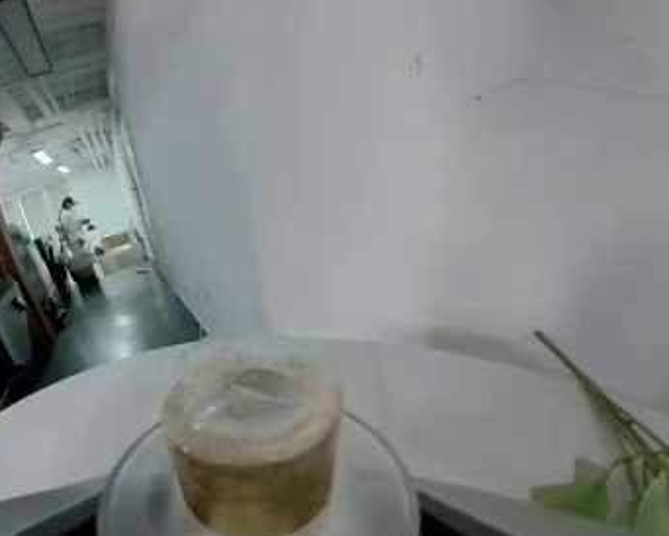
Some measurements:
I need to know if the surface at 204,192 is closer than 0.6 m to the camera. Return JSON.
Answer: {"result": false}
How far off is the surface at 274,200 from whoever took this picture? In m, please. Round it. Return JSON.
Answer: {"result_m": 0.5}
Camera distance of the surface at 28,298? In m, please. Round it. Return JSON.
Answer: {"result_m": 1.6}
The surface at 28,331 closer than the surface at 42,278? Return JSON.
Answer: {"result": true}
